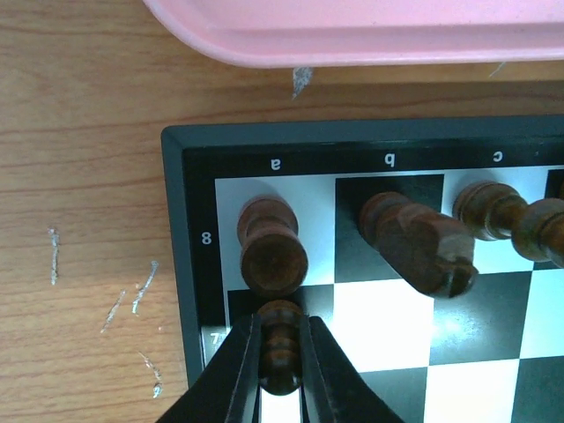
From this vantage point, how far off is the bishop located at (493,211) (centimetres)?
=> Close to 8.7 centimetres.
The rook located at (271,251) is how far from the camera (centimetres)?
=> The camera is 6.6 centimetres from the rook located at (271,251).
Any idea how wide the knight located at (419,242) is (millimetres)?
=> 16 millimetres, roughly.
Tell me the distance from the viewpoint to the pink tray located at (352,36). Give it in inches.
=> Estimated at 3.9 inches.
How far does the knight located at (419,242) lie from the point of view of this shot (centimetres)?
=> Around 6.8 centimetres.
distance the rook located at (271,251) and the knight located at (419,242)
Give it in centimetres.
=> Looks like 2.9 centimetres.
